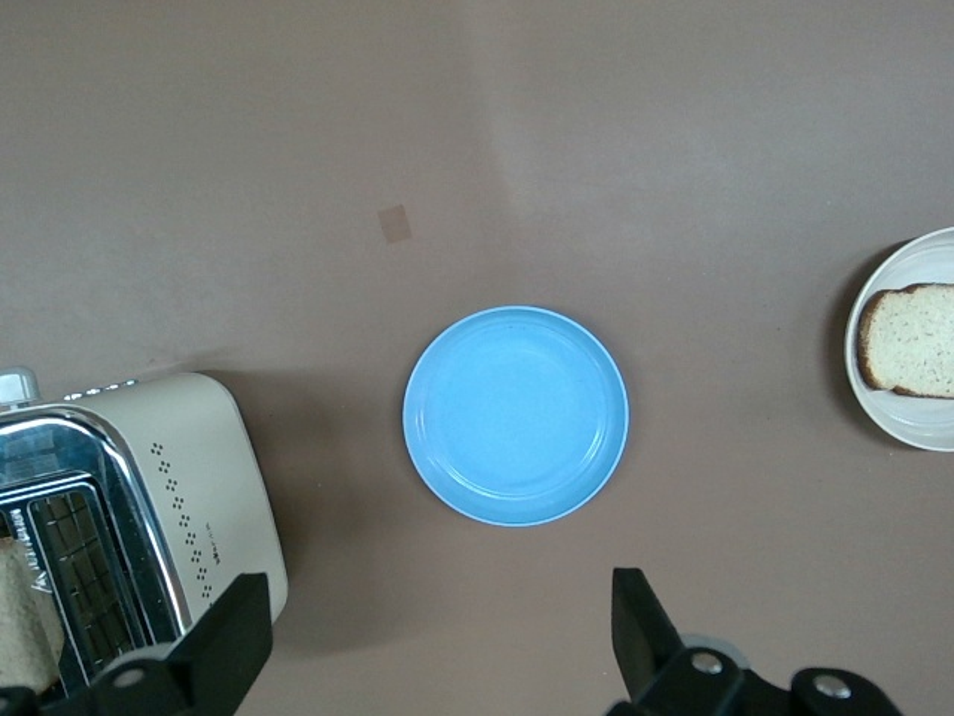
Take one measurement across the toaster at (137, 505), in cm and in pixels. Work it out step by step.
Actual span ≈ 17.7 cm
Edge pixels: (15, 539), (258, 472)
Span in pixels = √((258 − 15)² + (539 − 472)²) = 252 px
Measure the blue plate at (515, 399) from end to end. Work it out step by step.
Actual span ≈ 19.9 cm
Edge pixels: (404, 416), (628, 416)
Span in pixels = 628 − 404 = 224 px
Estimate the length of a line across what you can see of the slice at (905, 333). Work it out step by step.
Actual span ≈ 9.4 cm
Edge pixels: (905, 288), (905, 394)
Span in pixels = 394 − 288 = 106 px
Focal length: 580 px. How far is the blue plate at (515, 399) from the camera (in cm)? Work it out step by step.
Distance = focal length × actual span / span in pixels = 580 × 19.9 / 224 = 51.5 cm
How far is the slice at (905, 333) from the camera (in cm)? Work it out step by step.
Distance = focal length × actual span / span in pixels = 580 × 9.4 / 106 = 51.4 cm
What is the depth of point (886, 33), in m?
0.492
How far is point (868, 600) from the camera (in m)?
0.556
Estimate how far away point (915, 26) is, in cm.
49.1
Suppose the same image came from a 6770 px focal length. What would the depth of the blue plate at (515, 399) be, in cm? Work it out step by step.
Distance = focal length × actual span / span in pixels = 6770 × 19.9 / 224 = 601.4 cm
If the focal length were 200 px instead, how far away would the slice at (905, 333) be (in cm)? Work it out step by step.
Distance = focal length × actual span / span in pixels = 200 × 9.4 / 106 = 17.7 cm
